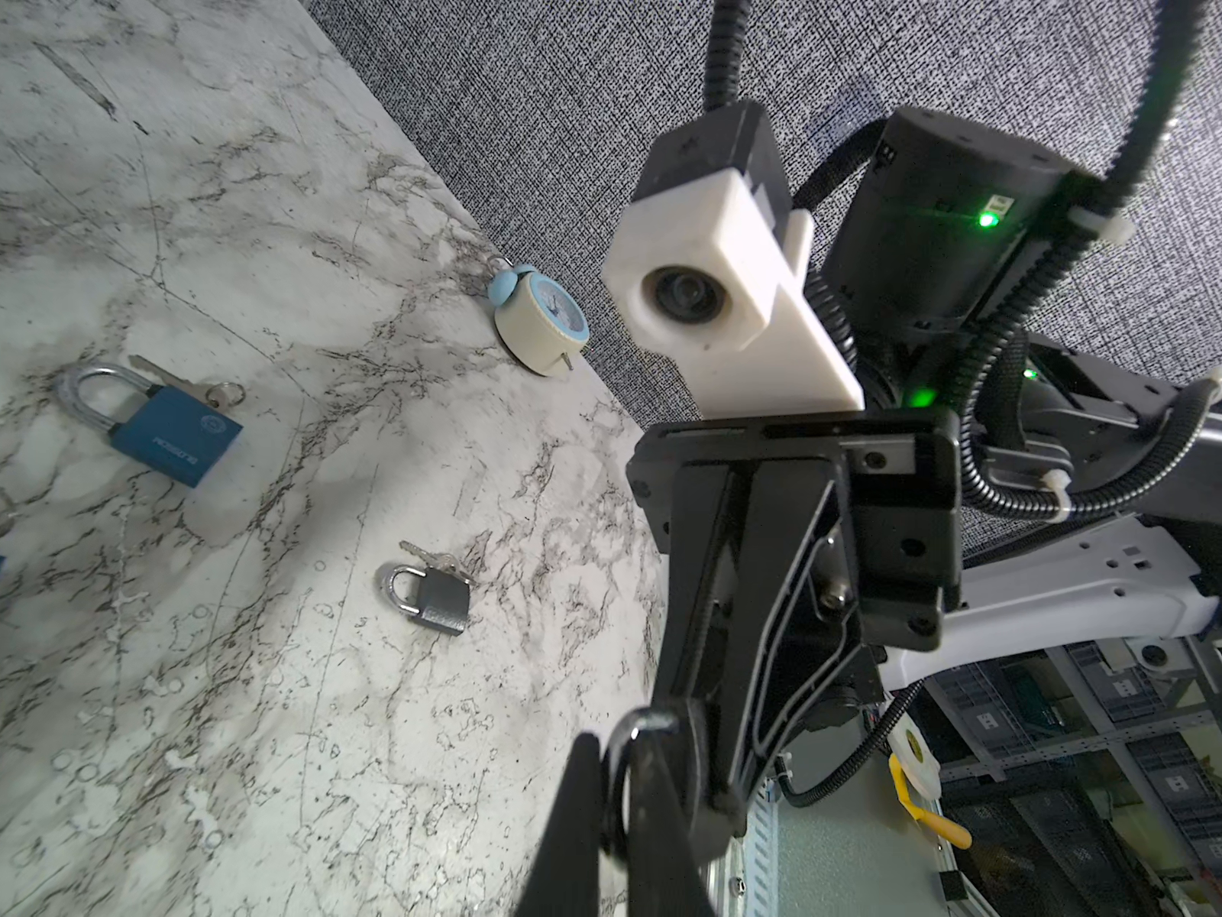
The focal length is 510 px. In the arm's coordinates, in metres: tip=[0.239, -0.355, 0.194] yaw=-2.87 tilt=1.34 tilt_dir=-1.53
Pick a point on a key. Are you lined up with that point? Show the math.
Key: pixel (223, 396)
Where the gripper would land if lowered straight down: (605, 767)
Error right in the image ≈ -0.096 m
Error up in the image ≈ 0.187 m
Image right, in the arm's axes = (cos(yaw), sin(yaw)) = (cos(-2.87), sin(-2.87)) = (-0.963, -0.268)
Image up, in the arm's axes = (-sin(yaw), cos(yaw)) = (0.268, -0.963)
Move = error right * image right + error up * image up = -0.096 * (-0.963, -0.268) + 0.187 * (0.268, -0.963) = (0.143, -0.154) m
Goal = tip + move = (0.239, -0.355) + (0.143, -0.154) = (0.382, -0.509) m
Length of the move = sqrt(0.143^2 + (-0.154)^2) = 0.210 m
Lined up (within 0.02 m)? 0.210 >= 0.02, so no
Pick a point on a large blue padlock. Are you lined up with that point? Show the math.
Large blue padlock: pixel (177, 434)
Where the gripper would land if lowered straight down: (605, 767)
Error right in the image ≈ -0.099 m
Error up in the image ≈ 0.146 m
Image right, in the arm's axes = (cos(yaw), sin(yaw)) = (cos(-2.87), sin(-2.87)) = (-0.963, -0.268)
Image up, in the arm's axes = (-sin(yaw), cos(yaw)) = (0.268, -0.963)
Move = error right * image right + error up * image up = -0.099 * (-0.963, -0.268) + 0.146 * (0.268, -0.963) = (0.134, -0.114) m
Goal = tip + move = (0.239, -0.355) + (0.134, -0.114) = (0.373, -0.469) m
Length of the move = sqrt(0.134^2 + (-0.114)^2) = 0.176 m
Lined up (within 0.02 m)? 0.176 >= 0.02, so no
